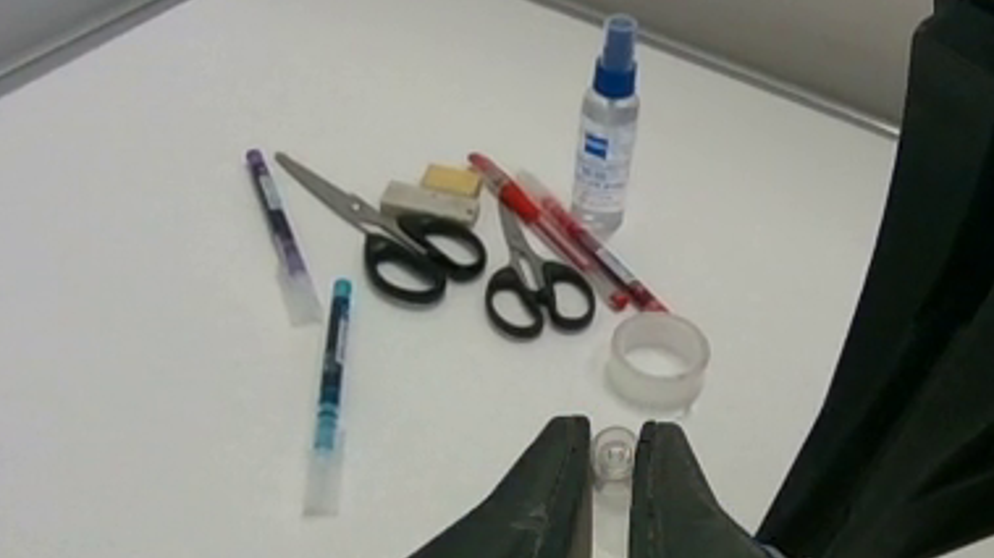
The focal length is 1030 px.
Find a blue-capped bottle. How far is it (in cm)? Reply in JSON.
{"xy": [612, 100], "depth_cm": 54.4}
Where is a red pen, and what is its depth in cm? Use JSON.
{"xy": [507, 192], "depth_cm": 61.0}
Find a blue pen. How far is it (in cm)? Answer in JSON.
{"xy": [326, 428], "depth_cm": 46.9}
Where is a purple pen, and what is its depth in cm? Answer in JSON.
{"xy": [297, 289], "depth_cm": 53.3}
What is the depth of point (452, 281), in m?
0.555
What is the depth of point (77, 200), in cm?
55.5
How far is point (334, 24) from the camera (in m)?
0.719
